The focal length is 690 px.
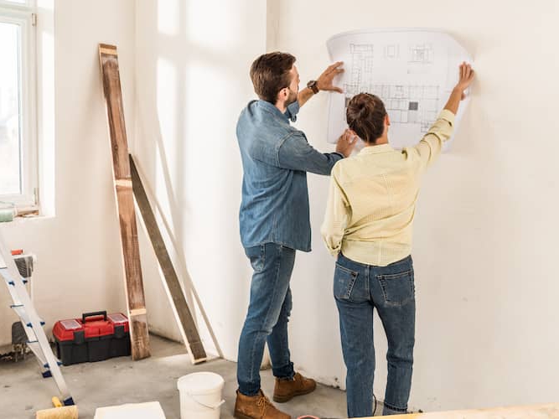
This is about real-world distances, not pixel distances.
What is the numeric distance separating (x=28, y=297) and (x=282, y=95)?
146 centimetres

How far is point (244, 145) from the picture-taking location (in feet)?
9.66

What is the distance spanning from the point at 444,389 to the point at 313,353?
2.46ft

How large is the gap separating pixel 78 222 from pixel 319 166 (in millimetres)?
1965

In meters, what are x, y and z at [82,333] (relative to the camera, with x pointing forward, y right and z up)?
(3.78, -1.07, -0.68)

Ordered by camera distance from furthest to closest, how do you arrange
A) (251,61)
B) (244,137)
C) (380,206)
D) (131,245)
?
1. (131,245)
2. (251,61)
3. (244,137)
4. (380,206)

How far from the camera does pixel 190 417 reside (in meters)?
2.99

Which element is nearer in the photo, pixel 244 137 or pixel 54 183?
pixel 244 137

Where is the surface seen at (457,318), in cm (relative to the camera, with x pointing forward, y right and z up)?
(291, 76, -47)

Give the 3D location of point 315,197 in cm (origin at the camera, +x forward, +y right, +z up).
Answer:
(337, 18, 6)

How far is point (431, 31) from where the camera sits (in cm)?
282

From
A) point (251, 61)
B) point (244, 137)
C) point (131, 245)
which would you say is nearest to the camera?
point (244, 137)

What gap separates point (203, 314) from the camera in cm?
398

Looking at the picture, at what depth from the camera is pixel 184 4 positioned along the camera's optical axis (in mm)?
3871

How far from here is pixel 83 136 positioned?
4.11m

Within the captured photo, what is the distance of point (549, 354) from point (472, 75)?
45.2 inches

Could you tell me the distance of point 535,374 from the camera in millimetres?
2682

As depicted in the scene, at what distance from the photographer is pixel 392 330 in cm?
256

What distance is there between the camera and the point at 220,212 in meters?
3.80

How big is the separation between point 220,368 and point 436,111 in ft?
6.02

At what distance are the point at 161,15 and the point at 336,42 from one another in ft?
4.48

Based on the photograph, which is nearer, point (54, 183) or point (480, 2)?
point (480, 2)

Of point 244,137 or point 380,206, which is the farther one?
point 244,137
